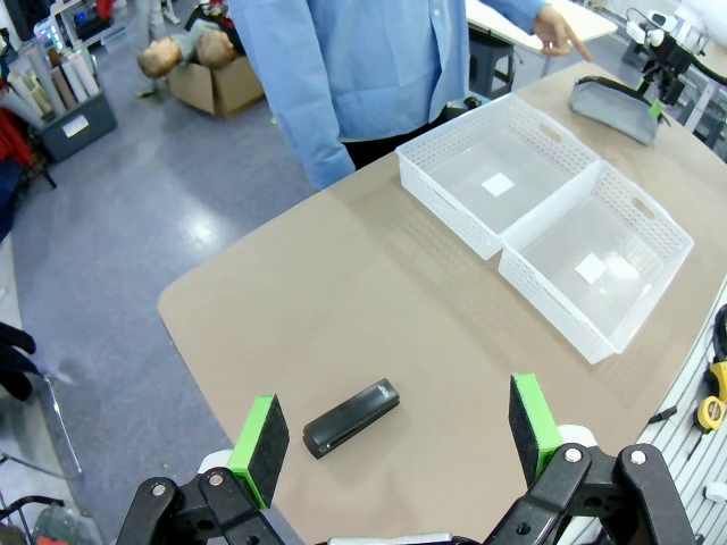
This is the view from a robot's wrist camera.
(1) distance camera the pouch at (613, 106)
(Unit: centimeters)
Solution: ~73.5 cm
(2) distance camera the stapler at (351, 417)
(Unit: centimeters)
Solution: ~43.4 cm
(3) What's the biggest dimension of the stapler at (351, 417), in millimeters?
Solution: ~118 mm
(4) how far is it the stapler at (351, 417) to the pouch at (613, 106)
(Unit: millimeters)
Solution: ~829 mm
